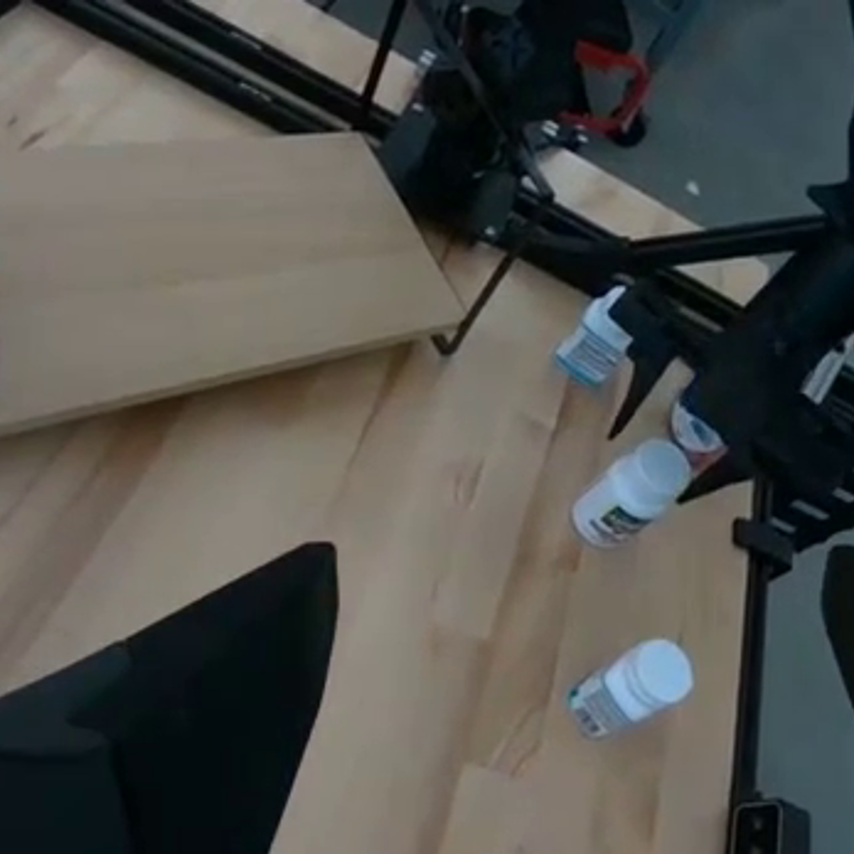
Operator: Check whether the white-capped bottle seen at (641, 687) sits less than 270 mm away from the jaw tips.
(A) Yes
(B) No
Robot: B
